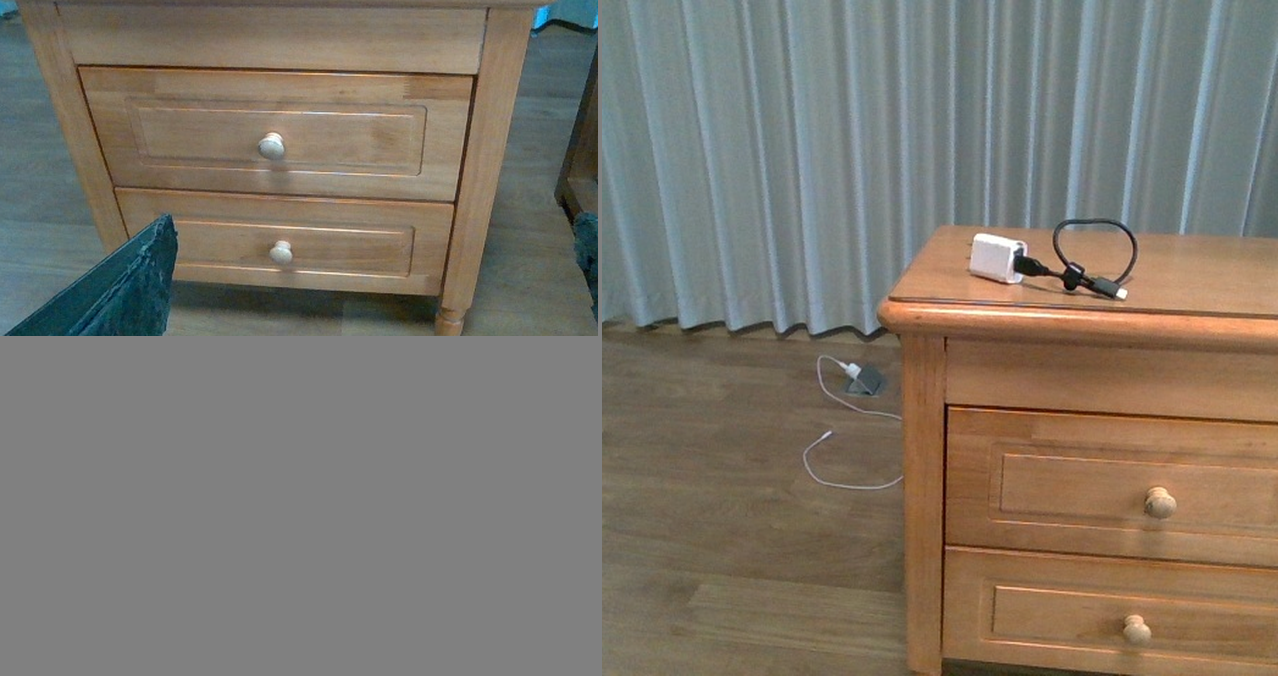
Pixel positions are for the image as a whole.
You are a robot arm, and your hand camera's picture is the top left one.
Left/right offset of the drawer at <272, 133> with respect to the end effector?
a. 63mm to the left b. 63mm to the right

a

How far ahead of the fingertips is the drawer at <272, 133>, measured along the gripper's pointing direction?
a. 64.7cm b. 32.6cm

b

